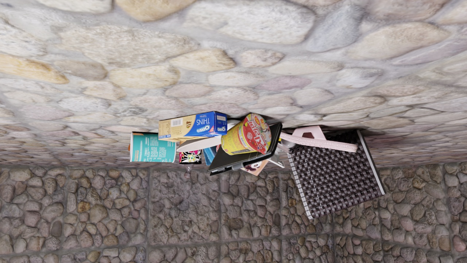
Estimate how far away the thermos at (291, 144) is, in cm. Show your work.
Edge pixels: (280, 134), (302, 139)
Physical size parallel to the image plane ≈ 8.3 cm
Apparent size = √((302 - 280)² + (139 - 134)²) = 23 px
Focal length ≈ 330 px
Distance from the camera = focal length · physical size / apparent size = 330 · 8.3 / 23 = 119.1 cm
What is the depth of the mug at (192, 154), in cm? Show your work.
Edge pixels: (179, 154), (201, 153)
Physical size parallel to the image plane ≈ 8.4 cm
Apparent size = √((201 - 179)² + (154 - 153)²) = 22 px
Distance from the camera = focal length · physical size / apparent size = 330 · 8.4 / 22 = 126.0 cm
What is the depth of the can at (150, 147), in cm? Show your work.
Edge pixels: (129, 147), (176, 148)
Physical size parallel to the image plane ≈ 16.1 cm
Apparent size = √((176 - 129)² + (148 - 147)²) = 47 px
Distance from the camera = focal length · physical size / apparent size = 330 · 16.1 / 47 = 113.0 cm
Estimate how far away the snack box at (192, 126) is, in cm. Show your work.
Edge pixels: (158, 131), (227, 122)
Physical size parallel to the image plane ≈ 18.6 cm
Apparent size = √((227 - 158)² + (131 - 122)²) = 70 px
Distance from the camera = focal length · physical size / apparent size = 330 · 18.6 / 70 = 87.7 cm
